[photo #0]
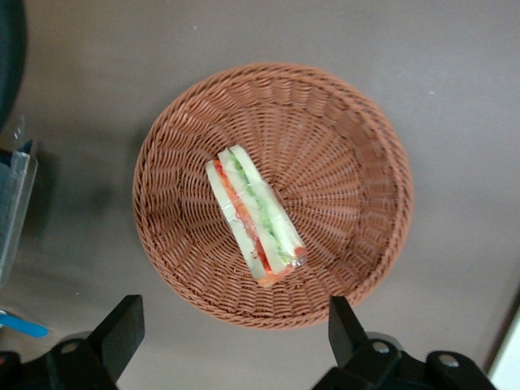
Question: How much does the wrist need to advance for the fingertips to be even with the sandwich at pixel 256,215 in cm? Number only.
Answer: 13.3

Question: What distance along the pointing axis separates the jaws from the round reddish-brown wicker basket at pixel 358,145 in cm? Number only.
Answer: 19.2

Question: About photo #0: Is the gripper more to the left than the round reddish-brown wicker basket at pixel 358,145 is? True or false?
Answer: True.

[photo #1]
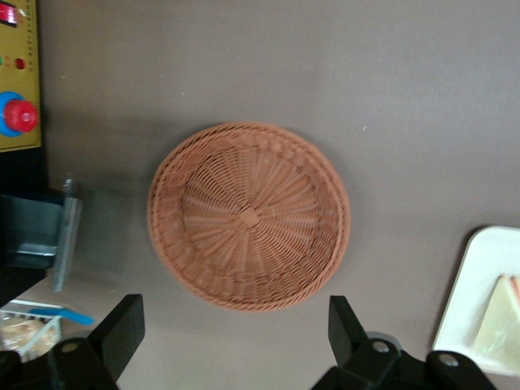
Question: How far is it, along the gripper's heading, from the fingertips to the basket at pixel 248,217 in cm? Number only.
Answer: 32.6

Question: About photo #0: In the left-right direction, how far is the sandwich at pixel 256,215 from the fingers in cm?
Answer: right: 0.7

